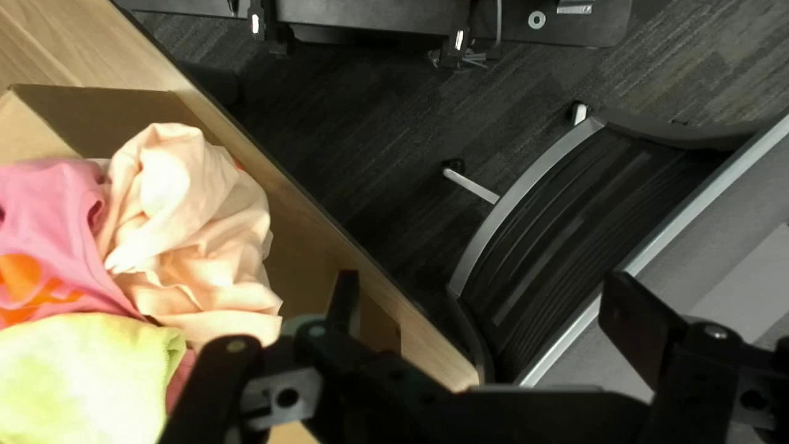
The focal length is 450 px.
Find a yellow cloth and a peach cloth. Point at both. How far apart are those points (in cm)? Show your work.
Yellow cloth: pixel (89, 362), depth ~ 32.4 cm
Peach cloth: pixel (185, 235), depth ~ 33.2 cm
Difference across the image ~ 11.2 cm
Depth difference = 33.2 - 32.4 = 0.8 cm
Straight-line distance = sqrt(difference across the image**2 + depth difference**2) = sqrt(11.2**2 + 0.8**2) = 11.2 cm
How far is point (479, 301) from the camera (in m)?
0.826
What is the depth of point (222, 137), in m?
0.616
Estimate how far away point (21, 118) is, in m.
0.354
